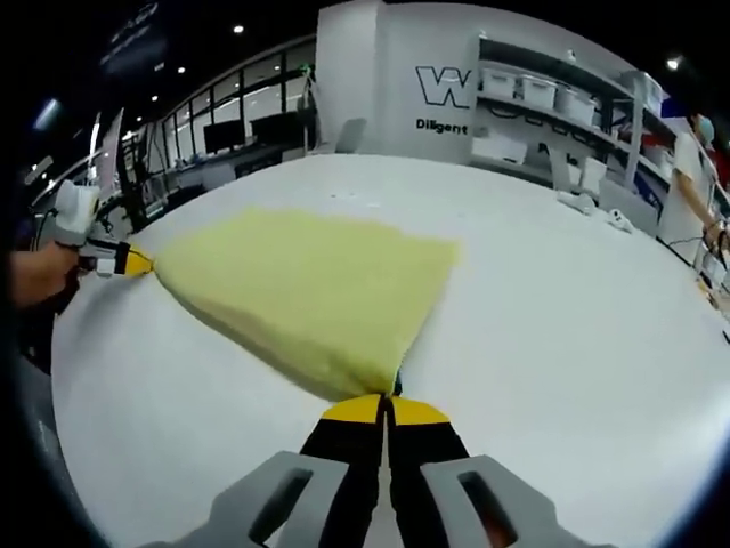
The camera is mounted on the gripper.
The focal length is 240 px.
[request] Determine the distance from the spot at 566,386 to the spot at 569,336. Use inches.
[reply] about 2.3 in
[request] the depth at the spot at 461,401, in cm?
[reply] about 12.7 cm
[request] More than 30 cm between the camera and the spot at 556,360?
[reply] no
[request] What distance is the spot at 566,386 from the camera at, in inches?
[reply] about 4.9 in
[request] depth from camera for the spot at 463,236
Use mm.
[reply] about 297 mm
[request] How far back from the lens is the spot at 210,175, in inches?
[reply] about 68.1 in
